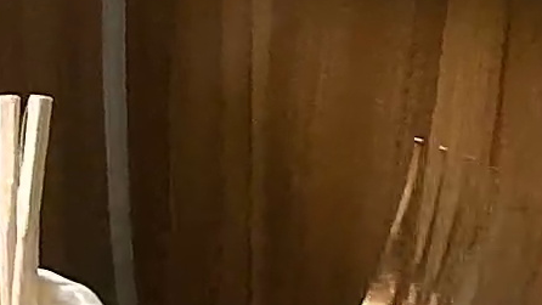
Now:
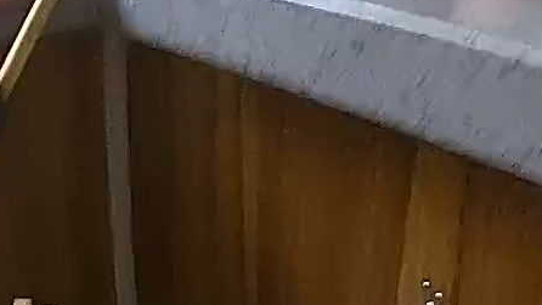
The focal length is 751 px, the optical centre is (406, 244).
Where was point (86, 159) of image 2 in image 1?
[80, 44]
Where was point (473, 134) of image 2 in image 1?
out of view
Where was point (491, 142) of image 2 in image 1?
out of view
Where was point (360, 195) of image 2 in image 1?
[386, 33]
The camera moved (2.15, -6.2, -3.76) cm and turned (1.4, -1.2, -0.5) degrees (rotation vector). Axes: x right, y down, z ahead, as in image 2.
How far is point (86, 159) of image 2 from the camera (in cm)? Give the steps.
Same point in image 1: (80, 44)
Lens distortion: too large to triangulate
Depth by eye ≈ 48.9 cm
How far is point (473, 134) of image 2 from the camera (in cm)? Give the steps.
Same point in image 1: out of view, so can't triangulate
Depth by eye ≈ 27.8 cm
